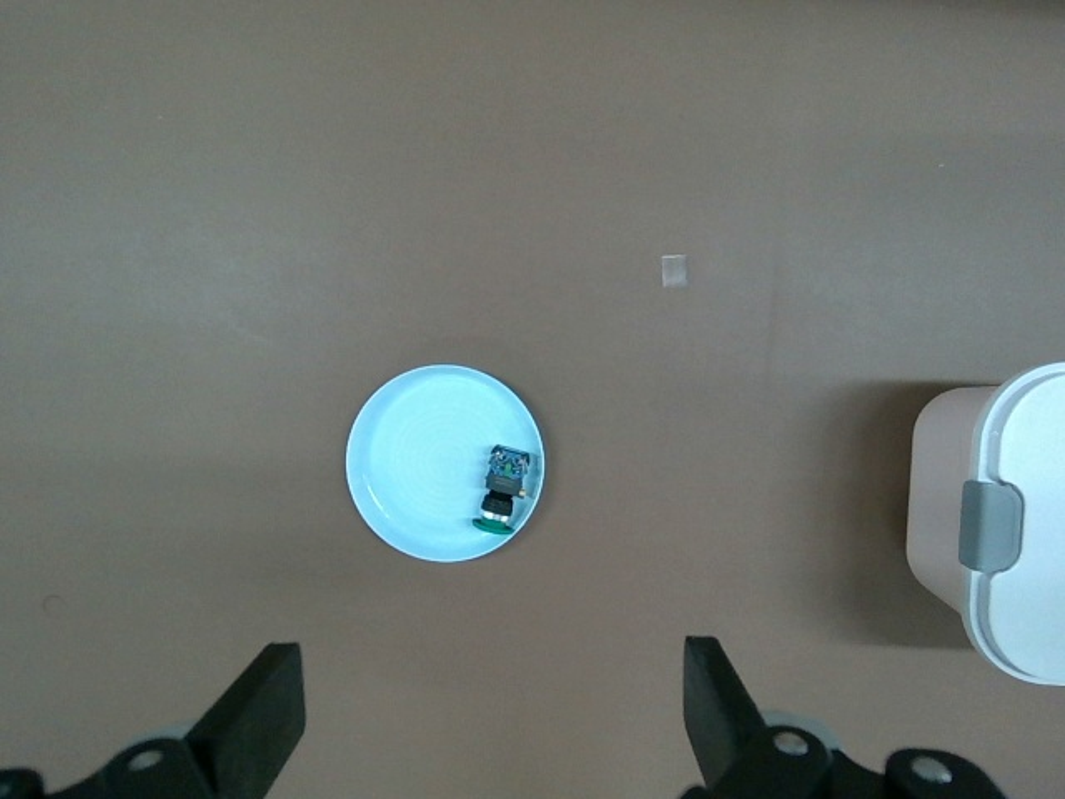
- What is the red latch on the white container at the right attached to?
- The latch is grey, not red; it's on the lid
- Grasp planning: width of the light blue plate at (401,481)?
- 7.3 inches
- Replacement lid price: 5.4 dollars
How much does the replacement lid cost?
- 5.4 dollars
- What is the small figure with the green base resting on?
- A light blue plate
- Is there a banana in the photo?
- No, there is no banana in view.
